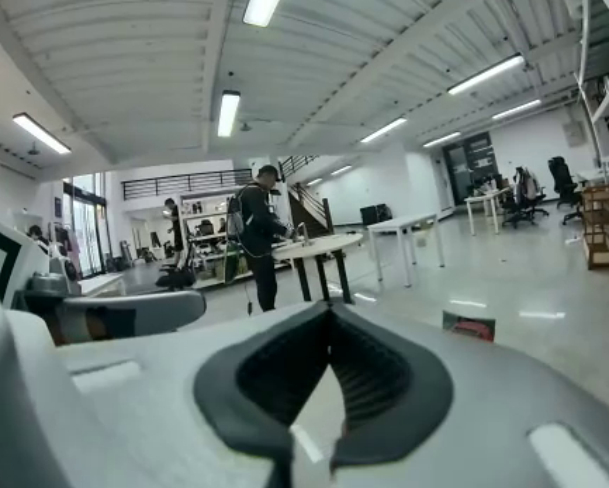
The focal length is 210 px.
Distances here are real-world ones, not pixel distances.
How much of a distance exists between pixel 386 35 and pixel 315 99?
152.1 cm

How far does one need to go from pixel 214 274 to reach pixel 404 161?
15.881 feet

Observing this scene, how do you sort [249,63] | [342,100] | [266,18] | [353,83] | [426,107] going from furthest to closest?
[426,107]
[342,100]
[353,83]
[249,63]
[266,18]

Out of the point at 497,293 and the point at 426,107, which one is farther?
the point at 426,107

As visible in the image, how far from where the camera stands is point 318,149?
4476 millimetres

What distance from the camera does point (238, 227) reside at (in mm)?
1953

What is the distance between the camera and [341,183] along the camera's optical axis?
5461mm

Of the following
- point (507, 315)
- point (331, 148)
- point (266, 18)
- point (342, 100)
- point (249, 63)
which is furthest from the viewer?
point (331, 148)

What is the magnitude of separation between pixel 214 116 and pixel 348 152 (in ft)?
9.782

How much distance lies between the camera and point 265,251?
79.69 inches

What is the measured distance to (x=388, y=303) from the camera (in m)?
2.122

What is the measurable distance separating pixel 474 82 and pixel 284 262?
15.200 feet

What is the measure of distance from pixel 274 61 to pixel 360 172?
3671mm

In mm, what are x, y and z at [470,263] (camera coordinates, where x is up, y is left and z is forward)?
(-352, -2174, 2355)

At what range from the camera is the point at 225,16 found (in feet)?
3.321

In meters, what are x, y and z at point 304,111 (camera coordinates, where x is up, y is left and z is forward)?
(2.302, 0.047, 3.255)

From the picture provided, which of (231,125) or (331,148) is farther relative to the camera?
(331,148)

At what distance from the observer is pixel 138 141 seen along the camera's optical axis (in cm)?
292.0

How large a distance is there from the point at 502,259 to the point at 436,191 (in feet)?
9.986

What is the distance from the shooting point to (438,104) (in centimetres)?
320.3

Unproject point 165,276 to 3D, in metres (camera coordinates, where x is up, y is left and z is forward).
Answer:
(-0.555, 2.123, 3.053)

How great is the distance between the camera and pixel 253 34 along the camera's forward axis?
1.432m

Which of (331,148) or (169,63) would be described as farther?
(331,148)
